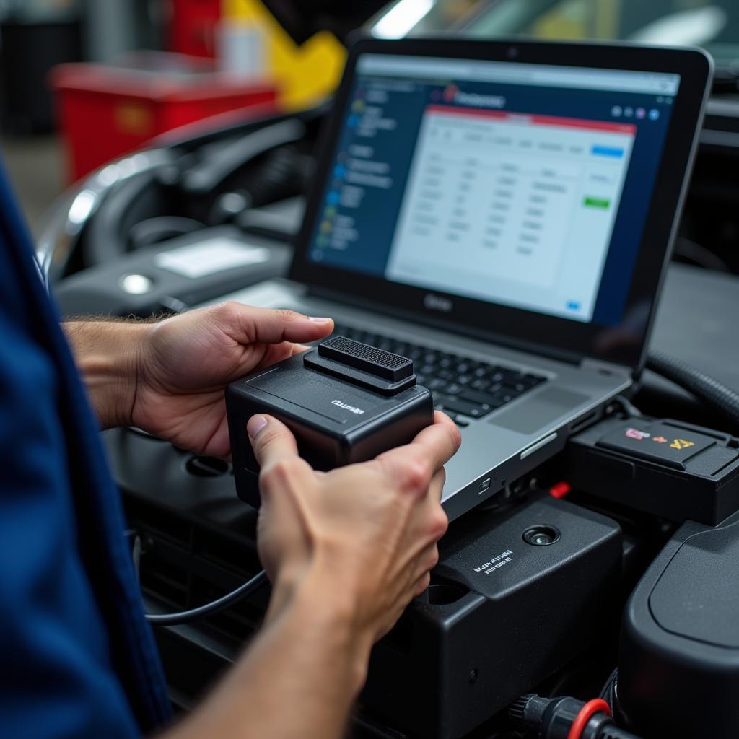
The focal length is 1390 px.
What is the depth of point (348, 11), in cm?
167.6
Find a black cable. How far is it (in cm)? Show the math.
Location: (211, 605)
Edge pixels: (154, 624), (268, 582)
Size in the image = √((268 − 154)² + (624 − 582)²) = 121 px
True size ≈ 8.9 cm
Depth = focal length × true size ÷ size in the image = 1390 × 8.9 ÷ 121 = 102.2 cm
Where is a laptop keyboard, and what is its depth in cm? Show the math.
Location: (455, 377)
Edge pixels: (334, 331), (514, 399)
Size in the image = √((514 − 334)² + (399 − 331)²) = 192 px
True size ≈ 16.2 cm
Depth = focal length × true size ÷ size in the image = 1390 × 16.2 ÷ 192 = 117.3 cm
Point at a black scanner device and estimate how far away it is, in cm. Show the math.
Location: (330, 407)
Edge pixels: (229, 429), (424, 388)
Size in the image = √((424 − 229)² + (429 − 388)²) = 199 px
True size ≈ 14.0 cm
Depth = focal length × true size ÷ size in the image = 1390 × 14.0 ÷ 199 = 97.8 cm
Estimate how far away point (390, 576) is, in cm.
88.6
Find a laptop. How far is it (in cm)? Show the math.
Location: (501, 227)
Edge pixels: (447, 512), (550, 47)
Size in the image = √((550 − 447)² + (512 − 47)²) = 476 px
True size ≈ 42.3 cm
Depth = focal length × true size ÷ size in the image = 1390 × 42.3 ÷ 476 = 123.5 cm
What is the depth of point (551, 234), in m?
1.208
